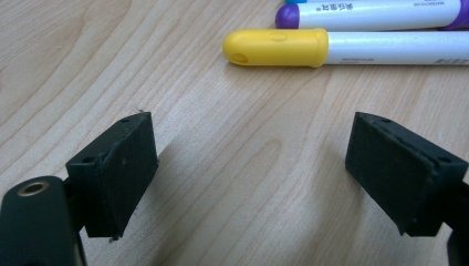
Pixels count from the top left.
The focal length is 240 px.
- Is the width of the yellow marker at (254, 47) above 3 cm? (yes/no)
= no
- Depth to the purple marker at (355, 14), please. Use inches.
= 5
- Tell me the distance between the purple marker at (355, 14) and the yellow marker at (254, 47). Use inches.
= 2
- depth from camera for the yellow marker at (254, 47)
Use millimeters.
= 106
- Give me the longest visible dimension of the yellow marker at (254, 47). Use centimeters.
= 5
